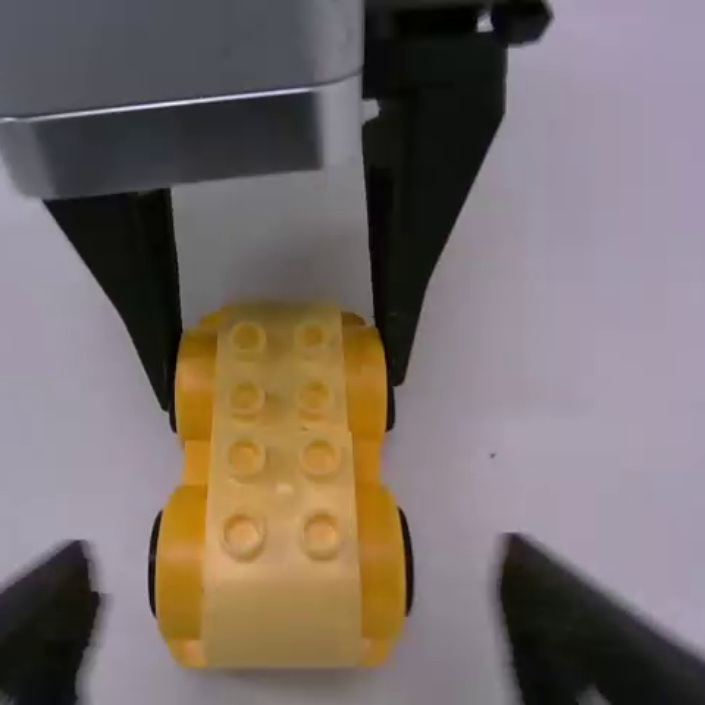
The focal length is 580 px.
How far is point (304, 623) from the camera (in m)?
0.115
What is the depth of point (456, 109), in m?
0.114
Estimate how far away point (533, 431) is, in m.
0.172
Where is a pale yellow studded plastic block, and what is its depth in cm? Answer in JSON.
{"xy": [282, 551], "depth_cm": 11.8}
